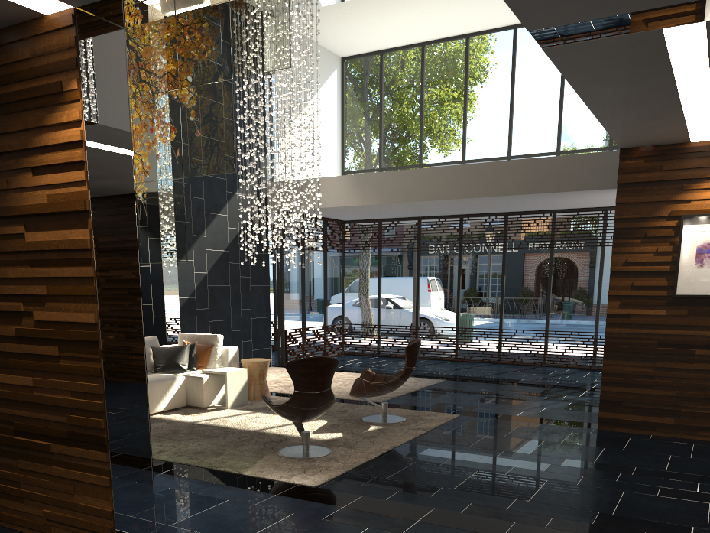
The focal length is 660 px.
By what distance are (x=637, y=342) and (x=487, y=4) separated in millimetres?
7222

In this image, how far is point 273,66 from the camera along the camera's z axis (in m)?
4.43

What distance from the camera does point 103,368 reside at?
3455 mm

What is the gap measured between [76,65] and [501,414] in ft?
19.1

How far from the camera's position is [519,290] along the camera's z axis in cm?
1260

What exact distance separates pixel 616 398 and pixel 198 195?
683 centimetres

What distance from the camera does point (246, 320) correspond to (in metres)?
11.5

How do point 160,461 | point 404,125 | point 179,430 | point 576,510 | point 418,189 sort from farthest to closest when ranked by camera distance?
1. point 404,125
2. point 418,189
3. point 179,430
4. point 160,461
5. point 576,510

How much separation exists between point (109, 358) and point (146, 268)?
6.74m

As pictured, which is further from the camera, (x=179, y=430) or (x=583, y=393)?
(x=583, y=393)

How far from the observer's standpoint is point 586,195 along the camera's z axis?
1039cm

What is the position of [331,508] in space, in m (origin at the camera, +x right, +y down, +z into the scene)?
(-0.16, 1.63, 4.28)

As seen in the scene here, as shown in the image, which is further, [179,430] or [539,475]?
[179,430]

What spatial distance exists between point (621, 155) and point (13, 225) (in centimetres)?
551

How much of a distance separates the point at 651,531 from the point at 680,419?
295cm

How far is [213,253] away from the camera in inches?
426

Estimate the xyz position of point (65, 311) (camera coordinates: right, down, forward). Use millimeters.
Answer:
(-1556, 238, 3561)

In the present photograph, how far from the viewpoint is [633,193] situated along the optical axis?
6809 mm

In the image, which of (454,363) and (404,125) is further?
(404,125)

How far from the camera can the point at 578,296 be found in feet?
39.6

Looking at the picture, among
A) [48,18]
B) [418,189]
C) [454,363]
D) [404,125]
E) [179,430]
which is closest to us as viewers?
[48,18]

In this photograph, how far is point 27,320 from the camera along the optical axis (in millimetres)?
3725

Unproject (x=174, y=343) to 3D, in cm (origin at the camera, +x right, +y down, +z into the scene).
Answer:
(-273, 115, 994)
